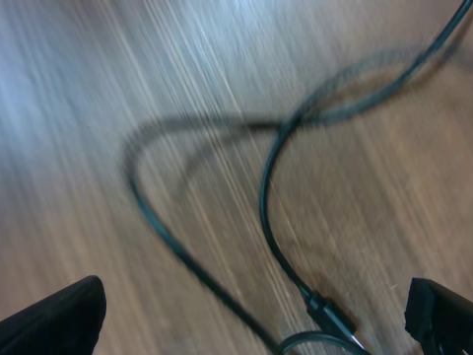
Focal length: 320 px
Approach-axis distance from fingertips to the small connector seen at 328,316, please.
0.035 metres
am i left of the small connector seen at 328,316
yes
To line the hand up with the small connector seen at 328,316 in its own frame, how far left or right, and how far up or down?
right by 0.031 metres / down by 0.048 metres
